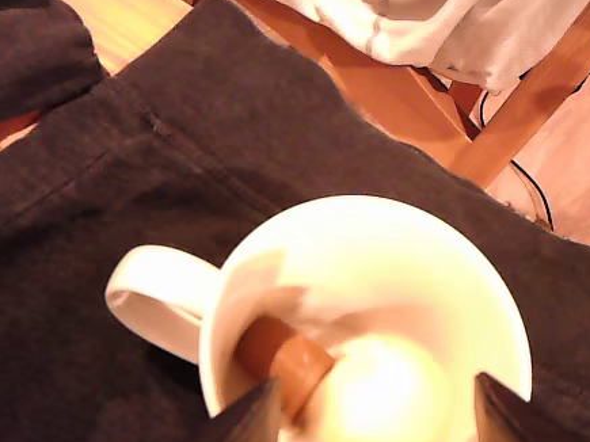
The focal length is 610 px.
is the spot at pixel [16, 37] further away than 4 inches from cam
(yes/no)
Yes.
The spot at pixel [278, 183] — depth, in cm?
24.1 centimeters.
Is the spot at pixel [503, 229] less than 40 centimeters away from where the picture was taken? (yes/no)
Yes.
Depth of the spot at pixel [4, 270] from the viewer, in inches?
8.3 inches.
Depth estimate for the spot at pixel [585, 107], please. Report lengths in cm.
138.3 centimeters.
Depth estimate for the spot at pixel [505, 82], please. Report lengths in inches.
14.9 inches.
